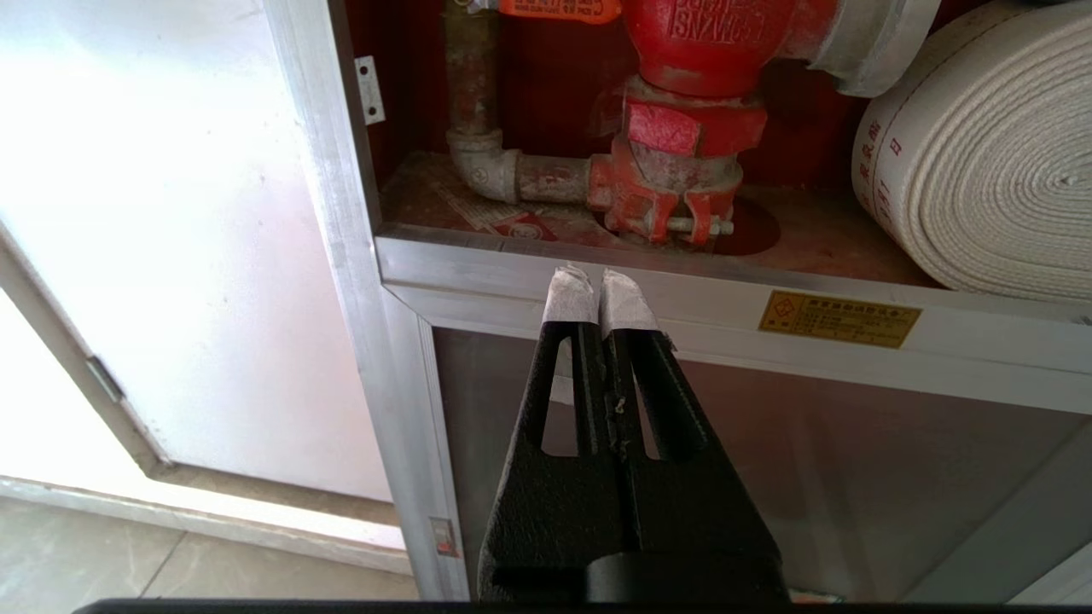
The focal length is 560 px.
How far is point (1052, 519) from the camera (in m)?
0.44
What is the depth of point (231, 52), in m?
0.54
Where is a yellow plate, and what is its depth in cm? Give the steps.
Pixel: (839, 317)
Opposite edges: (766, 310), (910, 329)
Apparent span = sqrt((910 - 766)^2 + (329 - 310)^2) = 145 px
True span ≈ 9.1 cm
Distance = focal length * true span / apparent span = 560 * 9.1 / 145 = 35.1 cm
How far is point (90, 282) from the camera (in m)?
0.80
